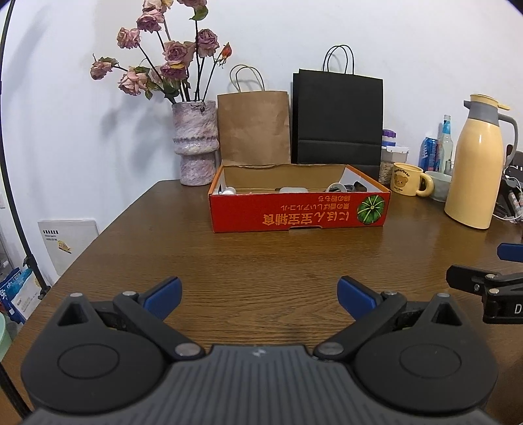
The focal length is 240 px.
> Not the length, the width: how wide is the vase? Reply in plain English.
I'd say 122 mm.
> What's the distance from my viewpoint to the vase? Reply in plain English.
Looks like 606 mm.
> Could you estimate how far the red box is from the camera? Reply in plain English.
That's 400 mm.
